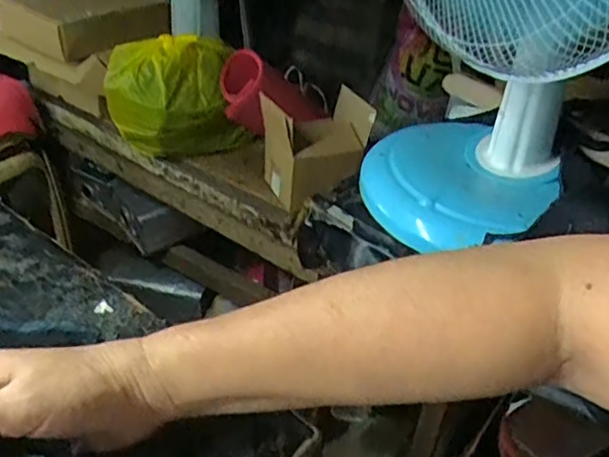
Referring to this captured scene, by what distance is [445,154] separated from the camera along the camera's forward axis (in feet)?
2.468

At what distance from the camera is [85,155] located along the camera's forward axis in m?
1.382

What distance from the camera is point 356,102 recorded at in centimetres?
104.2

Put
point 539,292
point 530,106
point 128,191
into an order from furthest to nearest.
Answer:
point 128,191, point 530,106, point 539,292

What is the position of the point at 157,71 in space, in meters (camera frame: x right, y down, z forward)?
(-0.259, -0.277, 1.073)

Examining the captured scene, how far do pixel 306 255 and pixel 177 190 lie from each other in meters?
0.519

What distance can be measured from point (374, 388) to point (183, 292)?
1.106 m

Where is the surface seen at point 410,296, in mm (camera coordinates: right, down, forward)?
(52, 33, 298)

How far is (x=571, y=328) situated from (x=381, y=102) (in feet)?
6.474

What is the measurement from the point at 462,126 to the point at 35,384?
690mm

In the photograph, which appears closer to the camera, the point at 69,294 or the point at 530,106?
the point at 69,294

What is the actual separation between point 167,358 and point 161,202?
972mm

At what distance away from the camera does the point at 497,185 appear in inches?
27.53

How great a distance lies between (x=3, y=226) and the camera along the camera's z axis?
0.512 meters

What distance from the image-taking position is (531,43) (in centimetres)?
48.2

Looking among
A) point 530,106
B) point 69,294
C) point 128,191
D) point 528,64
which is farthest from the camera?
point 128,191

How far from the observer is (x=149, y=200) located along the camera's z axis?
1.292m

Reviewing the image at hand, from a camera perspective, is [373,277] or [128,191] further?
[128,191]

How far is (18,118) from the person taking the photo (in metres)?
1.215

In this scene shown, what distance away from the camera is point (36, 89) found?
1.445m

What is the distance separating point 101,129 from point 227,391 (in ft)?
3.714

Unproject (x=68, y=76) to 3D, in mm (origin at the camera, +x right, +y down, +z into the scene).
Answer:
(-471, -302, 1210)

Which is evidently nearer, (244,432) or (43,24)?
(244,432)
